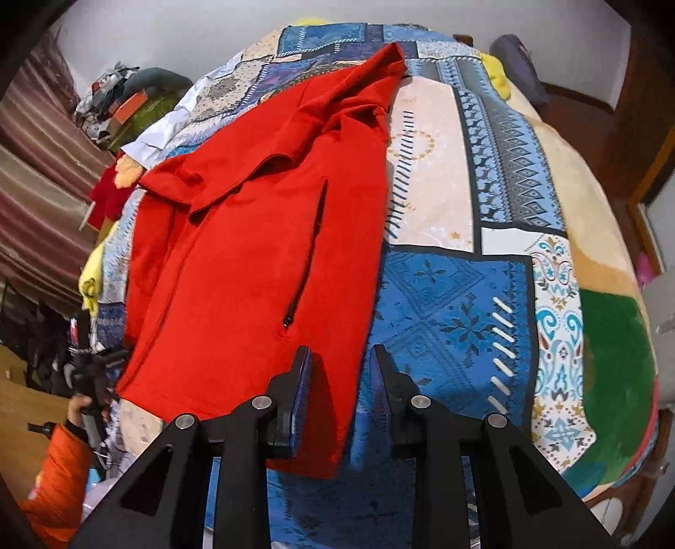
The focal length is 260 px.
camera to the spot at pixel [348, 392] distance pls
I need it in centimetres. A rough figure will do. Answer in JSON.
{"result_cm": 13}
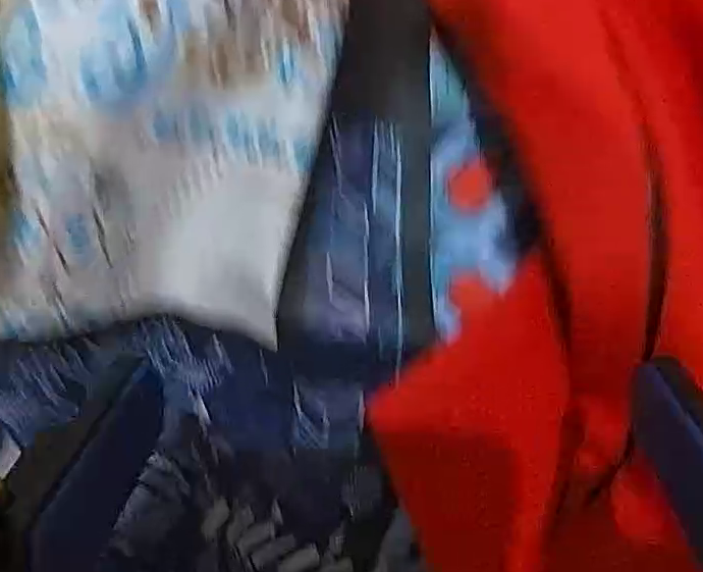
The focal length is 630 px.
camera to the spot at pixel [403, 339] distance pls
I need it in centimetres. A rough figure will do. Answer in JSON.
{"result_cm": 15}
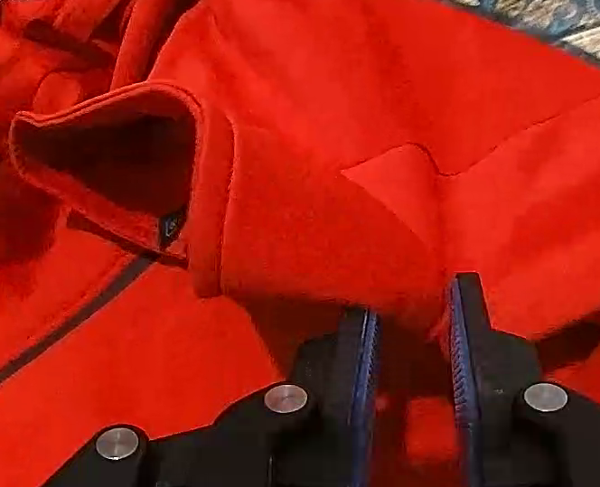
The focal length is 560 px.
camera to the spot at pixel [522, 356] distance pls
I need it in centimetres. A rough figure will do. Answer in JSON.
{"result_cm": 9}
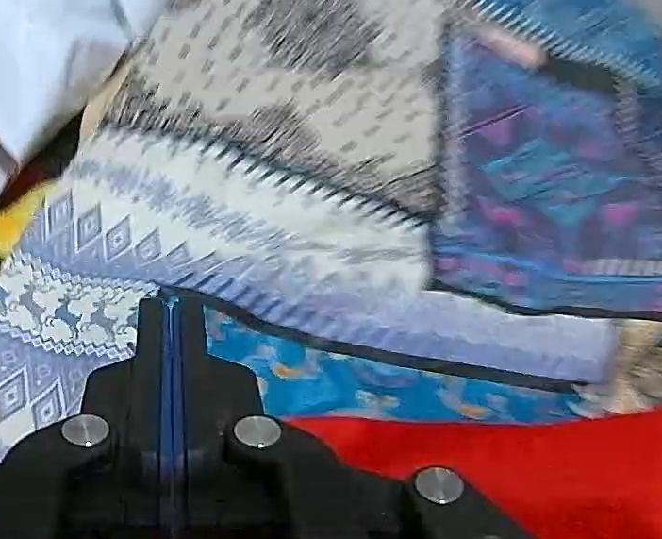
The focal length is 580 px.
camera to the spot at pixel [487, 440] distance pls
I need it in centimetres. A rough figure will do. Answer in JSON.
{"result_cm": 28}
